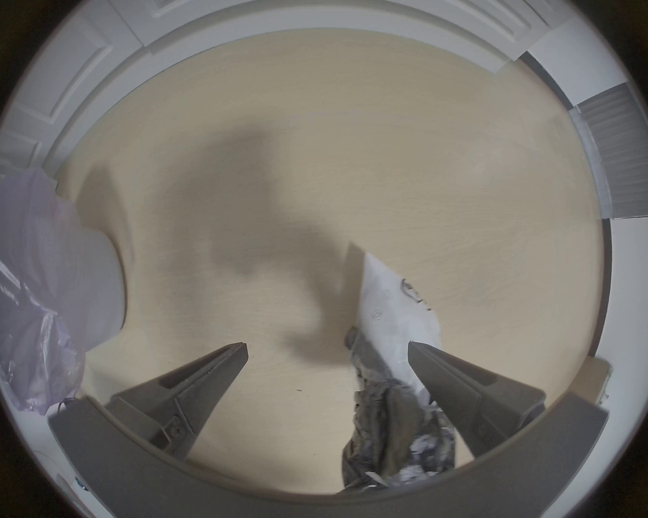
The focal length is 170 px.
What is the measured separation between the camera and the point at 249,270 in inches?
6.73

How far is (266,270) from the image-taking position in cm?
17.2

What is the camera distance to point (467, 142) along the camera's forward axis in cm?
18.5

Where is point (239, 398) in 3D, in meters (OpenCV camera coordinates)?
(-0.106, 0.175, 0.171)

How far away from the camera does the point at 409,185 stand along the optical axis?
182 mm

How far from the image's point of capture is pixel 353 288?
7.15 inches

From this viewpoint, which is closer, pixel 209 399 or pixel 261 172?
pixel 209 399

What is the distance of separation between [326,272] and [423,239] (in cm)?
11.7

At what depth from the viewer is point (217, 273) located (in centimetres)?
16.9

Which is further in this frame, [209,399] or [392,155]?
[392,155]

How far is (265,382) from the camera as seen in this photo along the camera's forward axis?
17.4cm

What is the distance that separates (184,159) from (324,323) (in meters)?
0.26

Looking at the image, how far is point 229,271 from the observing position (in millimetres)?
170

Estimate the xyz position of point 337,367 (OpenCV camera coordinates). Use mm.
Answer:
(16, 122, 180)

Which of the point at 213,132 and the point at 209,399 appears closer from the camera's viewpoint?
the point at 209,399

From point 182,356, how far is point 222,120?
0.996 ft

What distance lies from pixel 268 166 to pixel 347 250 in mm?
125

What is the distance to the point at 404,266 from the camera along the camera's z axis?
182 mm

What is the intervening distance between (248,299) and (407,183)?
0.22 meters

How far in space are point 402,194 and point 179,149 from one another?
0.28m

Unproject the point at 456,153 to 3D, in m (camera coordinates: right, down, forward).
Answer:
(0.186, -0.148, 0.185)
